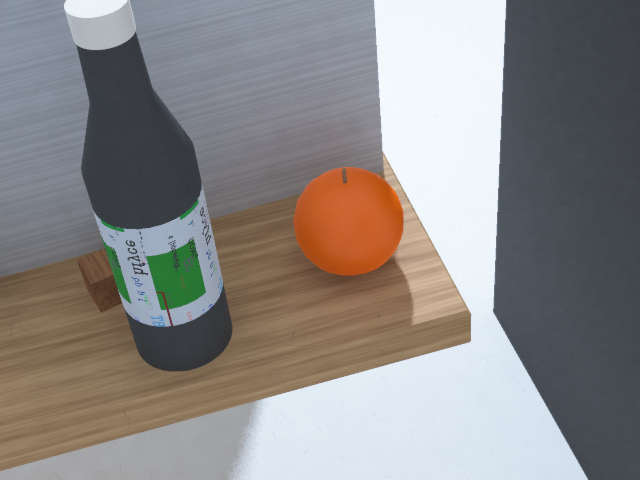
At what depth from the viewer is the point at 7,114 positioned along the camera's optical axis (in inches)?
23.89

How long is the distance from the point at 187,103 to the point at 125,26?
169mm

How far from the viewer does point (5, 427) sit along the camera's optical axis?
588mm

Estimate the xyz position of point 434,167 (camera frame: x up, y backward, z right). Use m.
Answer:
(0.136, -1.912, 0.214)

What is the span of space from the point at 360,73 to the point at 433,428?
35.63 inches

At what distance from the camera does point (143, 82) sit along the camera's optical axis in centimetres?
49.7

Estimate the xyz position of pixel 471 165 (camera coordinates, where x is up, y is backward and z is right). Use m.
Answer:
(0.139, -1.907, 0.283)

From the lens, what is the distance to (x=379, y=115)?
696 mm

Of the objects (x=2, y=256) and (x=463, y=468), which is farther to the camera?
(x=463, y=468)

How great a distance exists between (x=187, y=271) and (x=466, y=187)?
1351 millimetres

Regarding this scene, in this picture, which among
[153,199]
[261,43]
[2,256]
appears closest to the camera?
[153,199]

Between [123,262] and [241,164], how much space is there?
0.157 meters

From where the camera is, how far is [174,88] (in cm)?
63.2

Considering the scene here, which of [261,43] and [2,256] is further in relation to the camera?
[2,256]

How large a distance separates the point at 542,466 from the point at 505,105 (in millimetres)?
500

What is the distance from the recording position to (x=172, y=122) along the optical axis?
0.521m

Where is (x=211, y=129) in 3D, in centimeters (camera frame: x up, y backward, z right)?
(7.1, -66.0, -7.0)

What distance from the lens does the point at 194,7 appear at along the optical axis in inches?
23.66

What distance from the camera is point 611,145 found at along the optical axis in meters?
1.069

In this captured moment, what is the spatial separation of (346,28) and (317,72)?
3.4 centimetres

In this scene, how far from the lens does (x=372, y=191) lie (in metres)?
0.620

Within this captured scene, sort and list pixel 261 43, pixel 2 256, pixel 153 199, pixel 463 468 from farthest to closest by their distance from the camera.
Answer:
pixel 463 468, pixel 2 256, pixel 261 43, pixel 153 199
